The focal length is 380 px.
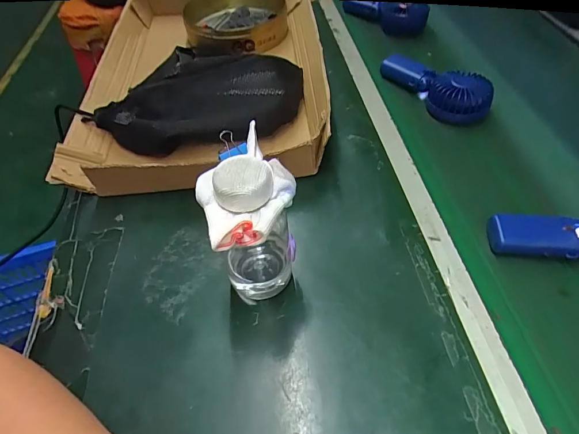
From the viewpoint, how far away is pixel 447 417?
30.1 cm

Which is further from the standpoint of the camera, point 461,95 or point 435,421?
point 461,95

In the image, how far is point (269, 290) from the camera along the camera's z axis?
36.5 centimetres

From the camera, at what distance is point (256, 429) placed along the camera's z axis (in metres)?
0.303

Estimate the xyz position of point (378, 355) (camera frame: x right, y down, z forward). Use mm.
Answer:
(80, 123, 335)

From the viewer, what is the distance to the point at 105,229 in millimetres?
431

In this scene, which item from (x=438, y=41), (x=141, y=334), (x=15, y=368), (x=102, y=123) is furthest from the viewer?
(x=438, y=41)

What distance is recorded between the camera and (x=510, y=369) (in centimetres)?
32.7

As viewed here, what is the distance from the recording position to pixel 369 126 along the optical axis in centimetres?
52.8

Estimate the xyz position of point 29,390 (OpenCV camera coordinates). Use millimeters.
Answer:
(-191, 127, 276)

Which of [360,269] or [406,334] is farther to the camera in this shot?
[360,269]

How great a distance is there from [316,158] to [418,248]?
15.9cm

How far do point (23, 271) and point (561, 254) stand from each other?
0.943 meters

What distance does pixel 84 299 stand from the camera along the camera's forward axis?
1.225 feet

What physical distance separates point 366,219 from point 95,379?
1.032ft

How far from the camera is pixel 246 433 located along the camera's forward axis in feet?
0.989

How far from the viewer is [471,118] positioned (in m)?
0.537

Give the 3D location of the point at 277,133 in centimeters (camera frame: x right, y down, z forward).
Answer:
(-1.7, -11.7, 53.2)

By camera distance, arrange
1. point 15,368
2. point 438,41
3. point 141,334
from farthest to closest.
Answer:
point 438,41
point 141,334
point 15,368

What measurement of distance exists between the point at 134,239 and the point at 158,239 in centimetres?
2.7

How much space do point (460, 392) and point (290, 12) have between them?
75.3 centimetres

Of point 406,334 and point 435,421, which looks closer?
point 435,421

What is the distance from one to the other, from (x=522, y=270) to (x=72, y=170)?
0.516 metres
